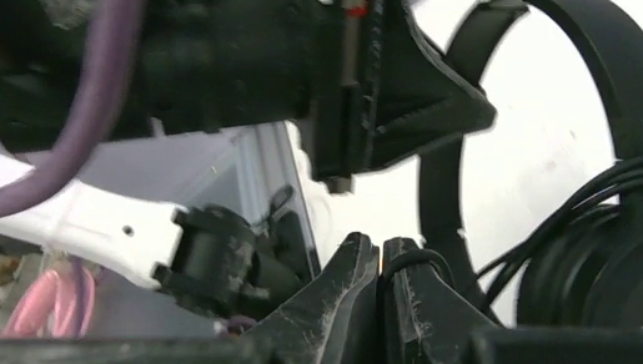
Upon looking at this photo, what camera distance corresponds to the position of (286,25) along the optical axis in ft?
0.64

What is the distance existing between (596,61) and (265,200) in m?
0.54

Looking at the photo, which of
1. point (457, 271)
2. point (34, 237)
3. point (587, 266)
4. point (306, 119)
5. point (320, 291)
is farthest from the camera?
point (34, 237)

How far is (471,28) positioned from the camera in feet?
0.71

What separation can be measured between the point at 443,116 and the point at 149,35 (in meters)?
0.13

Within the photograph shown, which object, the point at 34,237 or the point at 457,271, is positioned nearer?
the point at 457,271

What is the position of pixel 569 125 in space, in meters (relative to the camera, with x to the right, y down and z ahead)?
(0.203, -0.046, 0.421)

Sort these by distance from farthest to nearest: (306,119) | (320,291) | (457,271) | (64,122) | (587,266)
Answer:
1. (457,271)
2. (306,119)
3. (64,122)
4. (587,266)
5. (320,291)

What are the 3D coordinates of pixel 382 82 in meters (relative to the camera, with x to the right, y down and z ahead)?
(0.025, -0.039, 0.214)

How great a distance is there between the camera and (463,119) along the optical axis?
0.25 metres

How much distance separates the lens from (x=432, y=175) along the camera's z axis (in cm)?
27.6

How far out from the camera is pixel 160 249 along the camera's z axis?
17.77 inches

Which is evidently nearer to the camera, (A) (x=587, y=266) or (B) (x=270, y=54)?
(A) (x=587, y=266)

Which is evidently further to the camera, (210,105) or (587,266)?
(210,105)

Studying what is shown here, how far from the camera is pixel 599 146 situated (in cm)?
39.5

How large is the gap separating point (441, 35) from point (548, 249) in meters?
0.47

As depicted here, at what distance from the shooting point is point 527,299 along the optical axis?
163 millimetres

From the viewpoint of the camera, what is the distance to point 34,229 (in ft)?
1.43

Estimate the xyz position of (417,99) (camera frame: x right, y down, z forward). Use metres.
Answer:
(0.042, -0.036, 0.232)

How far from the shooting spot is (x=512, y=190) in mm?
434

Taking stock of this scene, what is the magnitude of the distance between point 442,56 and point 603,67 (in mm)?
96

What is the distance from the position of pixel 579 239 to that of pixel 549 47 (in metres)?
0.37

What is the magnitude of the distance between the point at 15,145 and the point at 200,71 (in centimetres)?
6.5
